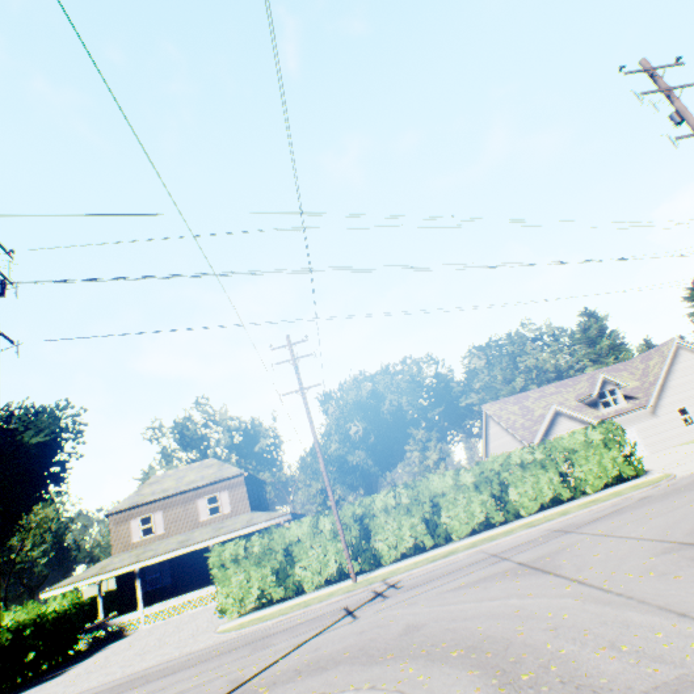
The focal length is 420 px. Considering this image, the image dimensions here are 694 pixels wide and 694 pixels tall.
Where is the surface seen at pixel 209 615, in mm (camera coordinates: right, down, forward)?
(-7547, 14800, 22946)

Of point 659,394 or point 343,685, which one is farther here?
point 659,394

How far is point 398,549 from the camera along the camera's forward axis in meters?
20.2

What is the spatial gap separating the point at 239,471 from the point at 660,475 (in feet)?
88.4

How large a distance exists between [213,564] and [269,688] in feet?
38.1

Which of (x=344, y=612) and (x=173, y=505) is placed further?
(x=173, y=505)

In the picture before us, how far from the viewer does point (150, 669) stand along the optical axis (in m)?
14.5

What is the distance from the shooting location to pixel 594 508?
17522 millimetres

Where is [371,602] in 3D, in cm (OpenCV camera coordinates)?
(82, 850, 1386)

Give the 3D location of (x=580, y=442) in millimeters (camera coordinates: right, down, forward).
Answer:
(12146, 5055, 21857)

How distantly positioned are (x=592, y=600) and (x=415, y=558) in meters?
12.1

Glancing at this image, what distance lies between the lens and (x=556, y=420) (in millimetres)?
32644

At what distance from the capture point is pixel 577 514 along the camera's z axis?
1741 cm

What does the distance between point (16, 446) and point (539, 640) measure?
54275 millimetres

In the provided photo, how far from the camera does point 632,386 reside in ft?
118

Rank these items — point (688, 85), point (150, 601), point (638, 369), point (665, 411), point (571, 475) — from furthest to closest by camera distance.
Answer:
point (638, 369) > point (665, 411) > point (150, 601) > point (571, 475) > point (688, 85)

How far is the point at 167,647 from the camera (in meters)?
17.5

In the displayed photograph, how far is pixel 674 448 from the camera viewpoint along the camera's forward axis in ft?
101

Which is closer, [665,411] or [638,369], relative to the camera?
[665,411]

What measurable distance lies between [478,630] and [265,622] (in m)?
10.4

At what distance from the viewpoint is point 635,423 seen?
107 ft

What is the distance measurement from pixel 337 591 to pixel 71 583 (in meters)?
20.8

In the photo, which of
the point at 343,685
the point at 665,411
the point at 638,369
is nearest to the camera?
the point at 343,685
